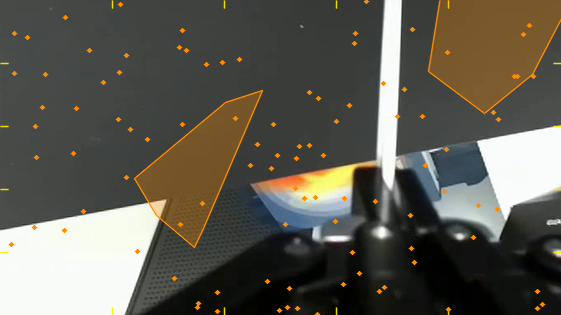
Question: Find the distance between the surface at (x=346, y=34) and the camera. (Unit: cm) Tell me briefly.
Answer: That's 37.9 centimeters.

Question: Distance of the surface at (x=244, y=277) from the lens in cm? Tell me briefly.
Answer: The camera is 11.1 centimeters from the surface at (x=244, y=277).

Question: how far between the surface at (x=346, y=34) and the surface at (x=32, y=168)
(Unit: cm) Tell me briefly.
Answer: Straight line: 30.8 centimeters.

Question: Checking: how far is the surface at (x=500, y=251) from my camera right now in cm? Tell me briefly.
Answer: It's about 12.4 centimeters away.

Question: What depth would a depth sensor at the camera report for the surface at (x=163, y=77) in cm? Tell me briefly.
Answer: It's about 42.7 centimeters away.

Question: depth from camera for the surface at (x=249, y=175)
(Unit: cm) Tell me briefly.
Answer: The depth is 48.8 centimeters.

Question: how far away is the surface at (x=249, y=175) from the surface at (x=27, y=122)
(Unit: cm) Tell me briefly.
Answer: roughly 18.3 centimeters

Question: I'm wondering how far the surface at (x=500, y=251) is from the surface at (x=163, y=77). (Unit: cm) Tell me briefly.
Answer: roughly 33.8 centimeters

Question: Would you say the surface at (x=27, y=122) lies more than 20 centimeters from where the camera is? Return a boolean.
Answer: true

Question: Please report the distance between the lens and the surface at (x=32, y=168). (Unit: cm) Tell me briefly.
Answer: It's 52.3 centimeters away.

